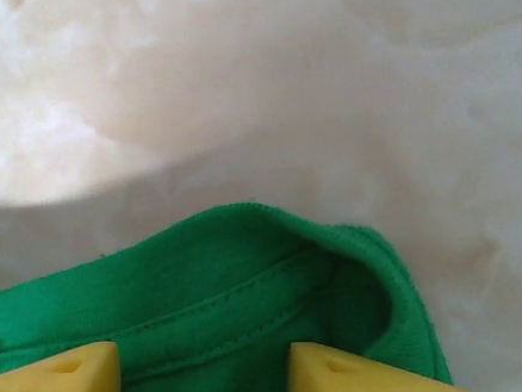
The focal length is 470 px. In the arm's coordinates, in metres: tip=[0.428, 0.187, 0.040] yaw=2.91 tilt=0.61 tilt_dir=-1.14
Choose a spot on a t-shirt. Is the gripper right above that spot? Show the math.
T-shirt: pixel (214, 290)
Spot straight below the gripper: (215, 356)
Offset right in the picture ≈ -0.001 m
Offset up in the picture ≈ 0.014 m
Picture right, in the arm's axes = (cos(yaw), sin(yaw)) = (cos(2.91), sin(2.91)) = (-0.973, 0.230)
Picture up, in the arm's axes = (-sin(yaw), cos(yaw)) = (-0.230, -0.973)
Move = offset right × picture right + offset up × picture up = -0.001 × (-0.973, 0.230) + 0.014 × (-0.230, -0.973) = (-0.002, -0.014) m
Goal = tip + move = (0.428, 0.187) + (-0.002, -0.014) = (0.426, 0.173) m
Distance to move = √((-0.002)² + (-0.014)²) = 0.014 m
Lined up (within 0.02 m)? 0.014 < 0.02, so yes
